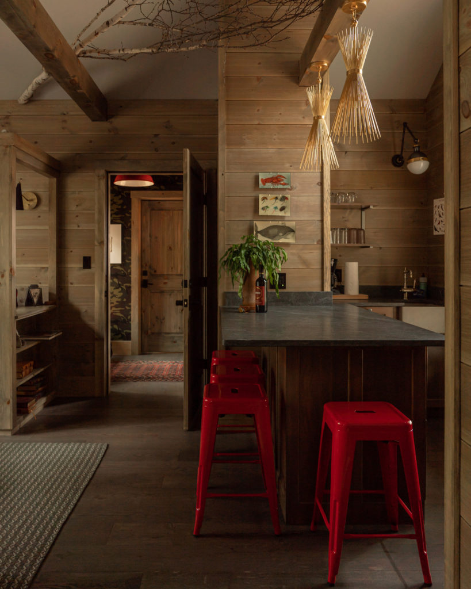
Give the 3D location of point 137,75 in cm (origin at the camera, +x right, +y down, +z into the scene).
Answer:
(-85, -189, 425)

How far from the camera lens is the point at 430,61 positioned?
438 centimetres

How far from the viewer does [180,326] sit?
6.98 meters

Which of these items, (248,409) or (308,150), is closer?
(248,409)

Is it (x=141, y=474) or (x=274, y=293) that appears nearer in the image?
(x=141, y=474)

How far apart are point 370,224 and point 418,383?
2.86 meters

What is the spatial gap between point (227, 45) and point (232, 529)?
9.90ft

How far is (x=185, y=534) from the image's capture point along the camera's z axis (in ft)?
7.03

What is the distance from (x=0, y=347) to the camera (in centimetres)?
343

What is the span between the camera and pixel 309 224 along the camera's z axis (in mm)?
3521

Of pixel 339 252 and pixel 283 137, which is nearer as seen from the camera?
pixel 283 137

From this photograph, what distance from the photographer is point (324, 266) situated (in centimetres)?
352

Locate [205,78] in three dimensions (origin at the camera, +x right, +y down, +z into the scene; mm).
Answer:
(-261, -1881, 4297)

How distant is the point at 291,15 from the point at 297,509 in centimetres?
307

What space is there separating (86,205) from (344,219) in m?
2.43

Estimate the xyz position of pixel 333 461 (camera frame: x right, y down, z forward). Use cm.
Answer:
(36, 62, 182)

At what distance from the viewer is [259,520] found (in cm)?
226

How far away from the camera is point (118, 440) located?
3350mm

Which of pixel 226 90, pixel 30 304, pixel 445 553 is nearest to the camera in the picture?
pixel 445 553

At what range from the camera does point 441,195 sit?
14.8ft

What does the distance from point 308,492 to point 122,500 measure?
94 cm

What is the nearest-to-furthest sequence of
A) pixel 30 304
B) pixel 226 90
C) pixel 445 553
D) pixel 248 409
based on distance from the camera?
1. pixel 445 553
2. pixel 248 409
3. pixel 226 90
4. pixel 30 304

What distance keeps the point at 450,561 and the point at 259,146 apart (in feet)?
9.58
